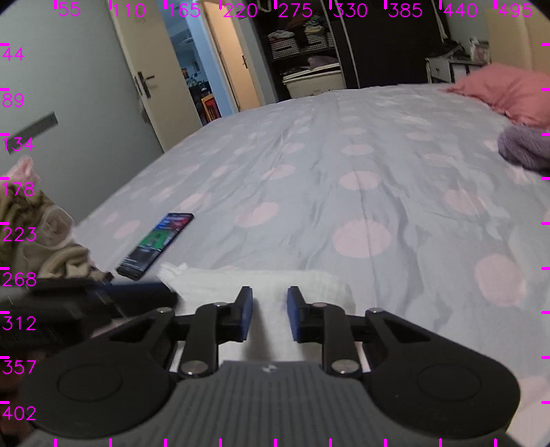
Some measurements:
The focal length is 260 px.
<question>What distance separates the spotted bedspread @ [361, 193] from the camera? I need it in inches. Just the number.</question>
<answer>14.6</answer>
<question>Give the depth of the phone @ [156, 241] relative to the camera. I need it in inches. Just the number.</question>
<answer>16.0</answer>
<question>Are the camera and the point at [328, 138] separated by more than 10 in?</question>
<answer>yes</answer>
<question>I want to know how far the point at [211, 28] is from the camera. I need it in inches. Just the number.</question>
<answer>107.9</answer>
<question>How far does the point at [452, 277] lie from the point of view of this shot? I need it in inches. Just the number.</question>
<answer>8.1</answer>
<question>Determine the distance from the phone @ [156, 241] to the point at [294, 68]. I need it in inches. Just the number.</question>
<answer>92.8</answer>
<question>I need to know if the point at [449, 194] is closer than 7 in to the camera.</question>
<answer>no</answer>
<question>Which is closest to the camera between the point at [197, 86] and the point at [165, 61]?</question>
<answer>point at [165, 61]</answer>
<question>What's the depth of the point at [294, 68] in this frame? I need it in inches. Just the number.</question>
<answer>83.3</answer>
